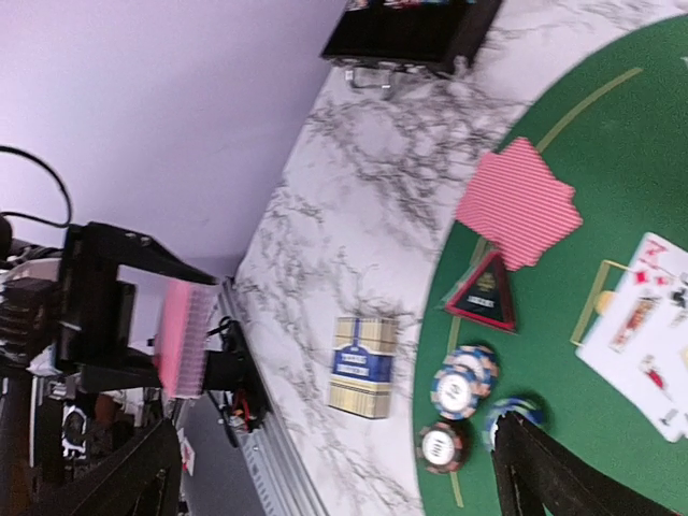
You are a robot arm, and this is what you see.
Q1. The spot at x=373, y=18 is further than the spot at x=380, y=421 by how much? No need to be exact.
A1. 137 mm.

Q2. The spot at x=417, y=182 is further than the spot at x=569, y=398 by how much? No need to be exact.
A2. 160 mm.

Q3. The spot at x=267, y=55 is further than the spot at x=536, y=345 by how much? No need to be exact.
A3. 319 mm.

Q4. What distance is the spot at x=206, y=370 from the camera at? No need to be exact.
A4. 504 mm.

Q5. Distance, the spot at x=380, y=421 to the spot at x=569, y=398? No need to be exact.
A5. 174 mm.

